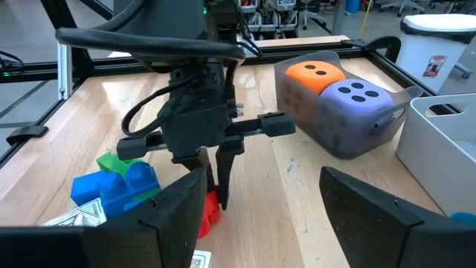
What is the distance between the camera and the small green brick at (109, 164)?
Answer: Around 0.313 m.
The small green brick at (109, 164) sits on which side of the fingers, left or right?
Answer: Left, that's it.
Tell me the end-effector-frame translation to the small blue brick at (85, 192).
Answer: You'd move 0.191 m left, 0.104 m down and 0.141 m forward.
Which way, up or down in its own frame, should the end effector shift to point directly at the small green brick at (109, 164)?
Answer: Move down.
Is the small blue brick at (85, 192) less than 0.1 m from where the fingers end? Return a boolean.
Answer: False
